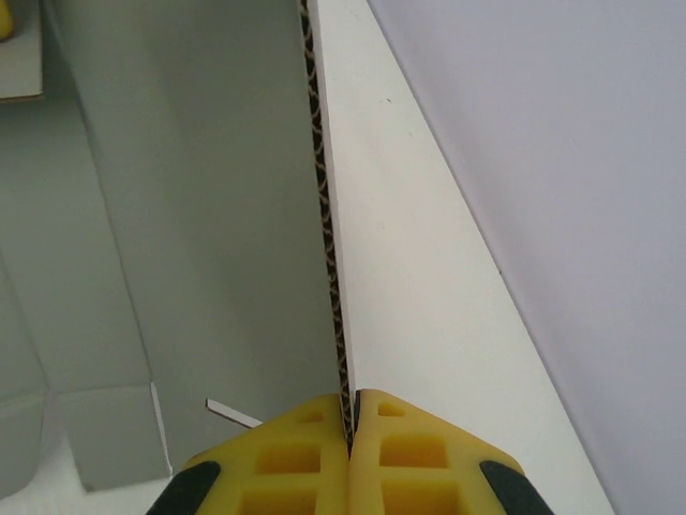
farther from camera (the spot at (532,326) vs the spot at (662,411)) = the spot at (532,326)
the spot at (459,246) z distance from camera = 0.441m
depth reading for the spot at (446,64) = 0.467m
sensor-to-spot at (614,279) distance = 0.392m
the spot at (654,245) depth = 0.363m
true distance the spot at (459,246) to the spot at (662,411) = 0.242m
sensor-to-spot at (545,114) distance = 0.404m
